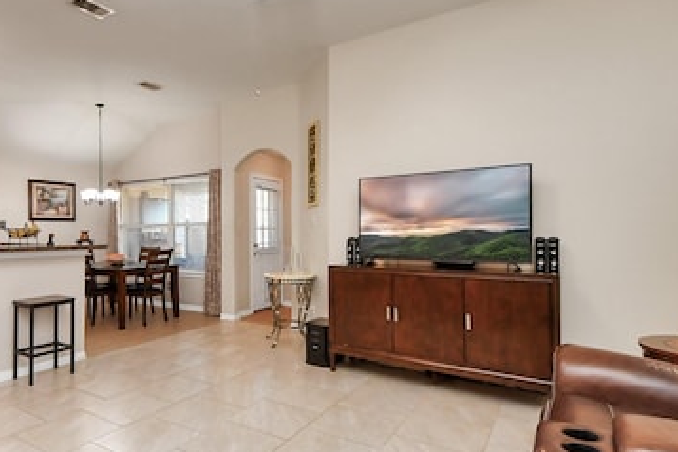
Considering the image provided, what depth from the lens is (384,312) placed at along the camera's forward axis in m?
3.75

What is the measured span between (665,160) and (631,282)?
80 cm

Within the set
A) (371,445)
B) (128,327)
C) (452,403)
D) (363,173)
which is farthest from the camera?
(128,327)

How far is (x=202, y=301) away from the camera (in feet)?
21.5

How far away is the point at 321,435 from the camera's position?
8.79 feet

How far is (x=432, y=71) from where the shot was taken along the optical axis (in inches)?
158

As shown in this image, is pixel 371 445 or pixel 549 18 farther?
pixel 549 18

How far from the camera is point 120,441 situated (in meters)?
2.33

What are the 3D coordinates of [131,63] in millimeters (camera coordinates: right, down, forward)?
(-2169, -1692, 4358)

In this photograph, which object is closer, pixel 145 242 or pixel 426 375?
pixel 426 375

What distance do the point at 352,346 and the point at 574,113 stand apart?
2331 millimetres

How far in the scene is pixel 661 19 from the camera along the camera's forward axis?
11.4ft

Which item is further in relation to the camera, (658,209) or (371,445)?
(658,209)

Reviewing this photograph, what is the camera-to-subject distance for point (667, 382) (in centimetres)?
195

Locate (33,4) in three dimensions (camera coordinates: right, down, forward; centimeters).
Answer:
(-234, -170, 304)

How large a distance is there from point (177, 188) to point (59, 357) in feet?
12.2

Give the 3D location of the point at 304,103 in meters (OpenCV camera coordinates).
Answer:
(-0.47, -1.43, 5.38)

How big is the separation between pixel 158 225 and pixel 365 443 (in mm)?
5492

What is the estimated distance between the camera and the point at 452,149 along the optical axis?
396 centimetres

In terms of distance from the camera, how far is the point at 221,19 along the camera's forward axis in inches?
143

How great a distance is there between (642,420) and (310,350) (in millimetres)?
2812

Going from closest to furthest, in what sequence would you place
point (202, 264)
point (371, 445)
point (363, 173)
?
point (371, 445)
point (363, 173)
point (202, 264)

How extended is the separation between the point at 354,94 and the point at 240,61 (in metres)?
1.27
